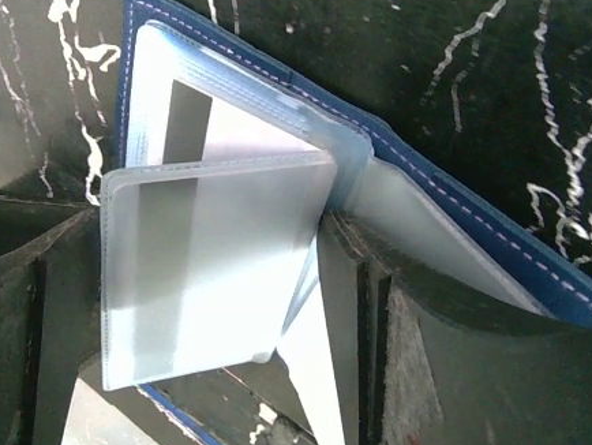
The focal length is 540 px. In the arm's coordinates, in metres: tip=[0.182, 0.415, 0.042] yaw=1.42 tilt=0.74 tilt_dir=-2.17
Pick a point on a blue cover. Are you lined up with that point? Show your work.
Blue cover: at (573, 298)
Going straight down, the gripper lands at: (210, 219)
Gap right in the picture ≈ 0.086 m
Gap up in the picture ≈ 0.008 m, after correcting for the viewing angle (in raw pixels, the point is below the landing spot)
Picture right, in the arm's axes = (cos(yaw), sin(yaw)) = (cos(1.42), sin(1.42)) = (0.150, 0.989)
Picture up, in the arm's axes = (-sin(yaw), cos(yaw)) = (-0.989, 0.150)
Move = gap right · picture right + gap up · picture up = 0.086 · (0.150, 0.989) + 0.008 · (-0.989, 0.150) = (0.005, 0.086) m
Target = tip + move = (0.182, 0.415) + (0.005, 0.086) = (0.187, 0.501) m
Length of the move = √(0.005² + 0.086²) = 0.086 m
Lined up (within 0.02 m)? 0.086 ≥ 0.02, so no
